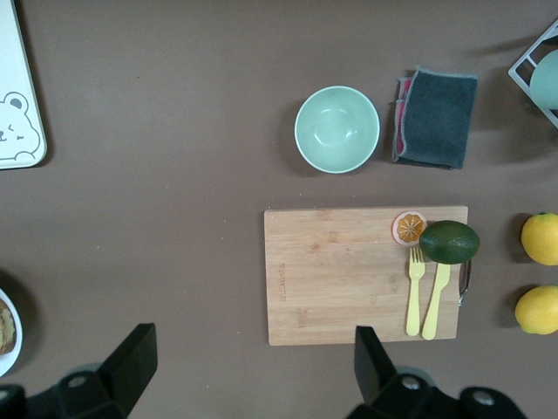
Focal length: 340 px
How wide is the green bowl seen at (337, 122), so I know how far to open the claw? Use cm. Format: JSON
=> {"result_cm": 12.1}
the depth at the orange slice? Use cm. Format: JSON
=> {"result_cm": 54.1}
